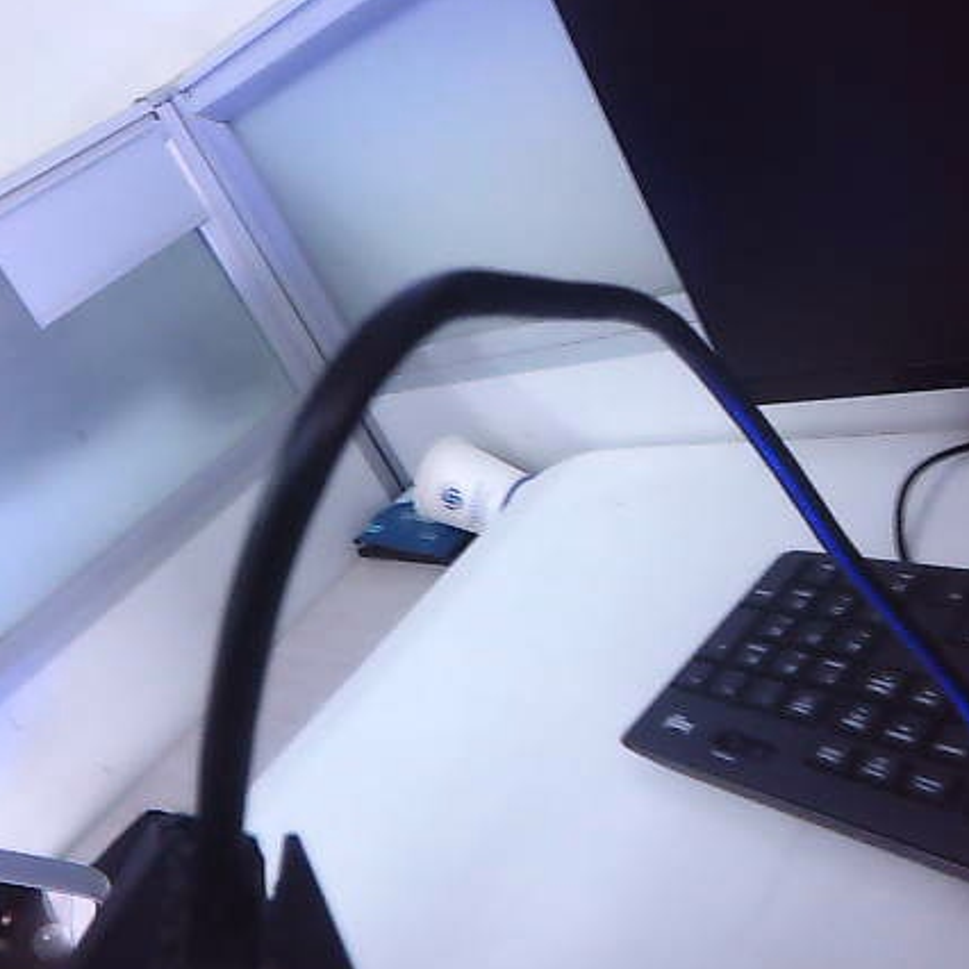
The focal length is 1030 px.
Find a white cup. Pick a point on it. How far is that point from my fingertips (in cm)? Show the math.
Where the fingertips would meet: pixel (241, 847), depth ≈ 9.6 cm
White cup: pixel (465, 483), depth ≈ 81.8 cm
Ahead = object depth - fingertip depth = 81.8 - 9.6 = 72.2 cm
Right of the fingertips ≈ 10.9 cm
Down from the fingertips ≈ -0.7 cm
Total distance = sqrt(ahead^2 + right^2 + down^2) = sqrt(72.2^2 + 10.9^2 + (-0.7)^2) = 73.0 cm
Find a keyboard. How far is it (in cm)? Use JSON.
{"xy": [804, 708], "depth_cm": 42.9}
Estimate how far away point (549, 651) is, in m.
0.590
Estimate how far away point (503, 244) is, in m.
0.745
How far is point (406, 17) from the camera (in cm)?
68.3
